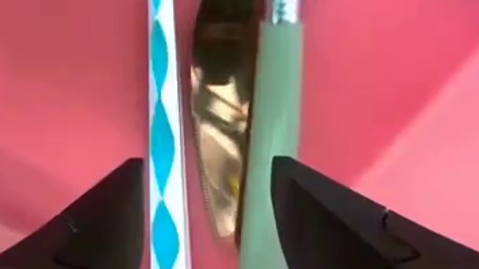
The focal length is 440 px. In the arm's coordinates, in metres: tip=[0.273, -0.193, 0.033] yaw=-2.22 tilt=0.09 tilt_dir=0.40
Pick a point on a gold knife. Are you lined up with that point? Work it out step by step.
Gold knife: at (219, 122)
Spot straight below the gripper: (216, 131)
Gap right in the image ≈ 0.001 m
Gap up in the image ≈ 0.003 m
Image right, in the arm's axes = (cos(yaw), sin(yaw)) = (cos(-2.22), sin(-2.22)) = (-0.605, -0.797)
Image up, in the arm's axes = (-sin(yaw), cos(yaw)) = (0.797, -0.605)
Move = gap right * image right + gap up * image up = 0.001 * (-0.605, -0.797) + 0.003 * (0.797, -0.605) = (0.002, -0.003) m
Goal = tip + move = (0.273, -0.193) + (0.002, -0.003) = (0.275, -0.196) m
Length of the move = sqrt(0.002^2 + (-0.003)^2) = 0.004 m
Lined up (within 0.02 m)? 0.004 < 0.02, so yes
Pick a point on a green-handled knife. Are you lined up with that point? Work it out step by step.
Green-handled knife: at (269, 122)
Spot straight below the gripper: (216, 131)
Gap right in the image ≈ 0.016 m
Gap up in the image ≈ 0.005 m
Image right, in the arm's axes = (cos(yaw), sin(yaw)) = (cos(-2.22), sin(-2.22)) = (-0.605, -0.797)
Image up, in the arm's axes = (-sin(yaw), cos(yaw)) = (0.797, -0.605)
Move = gap right * image right + gap up * image up = 0.016 * (-0.605, -0.797) + 0.005 * (0.797, -0.605) = (-0.006, -0.016) m
Goal = tip + move = (0.273, -0.193) + (-0.006, -0.016) = (0.267, -0.209) m
Length of the move = sqrt((-0.006)^2 + (-0.016)^2) = 0.017 m
Lined up (within 0.02 m)? 0.017 < 0.02, so yes
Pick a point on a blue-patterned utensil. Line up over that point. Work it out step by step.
Blue-patterned utensil: at (163, 135)
Spot straight below the gripper: (216, 131)
Gap right in the image ≈ -0.017 m
Gap up in the image ≈ -0.001 m
Image right, in the arm's axes = (cos(yaw), sin(yaw)) = (cos(-2.22), sin(-2.22)) = (-0.605, -0.797)
Image up, in the arm's axes = (-sin(yaw), cos(yaw)) = (0.797, -0.605)
Move = gap right * image right + gap up * image up = -0.017 * (-0.605, -0.797) + (-0.001) * (0.797, -0.605) = (0.009, 0.014) m
Goal = tip + move = (0.273, -0.193) + (0.009, 0.014) = (0.282, -0.179) m
Length of the move = sqrt(0.009^2 + 0.014^2) = 0.017 m
Already lined up (within 0.02 m)? 0.017 < 0.02, so yes
